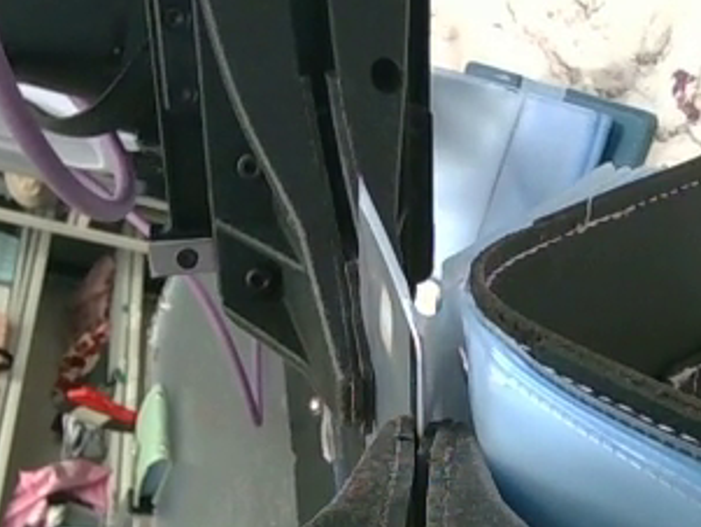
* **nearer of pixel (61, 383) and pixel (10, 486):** Pixel (10, 486).
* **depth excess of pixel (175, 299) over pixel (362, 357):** 35.5 inches.
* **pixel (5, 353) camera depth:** 99.7 inches.
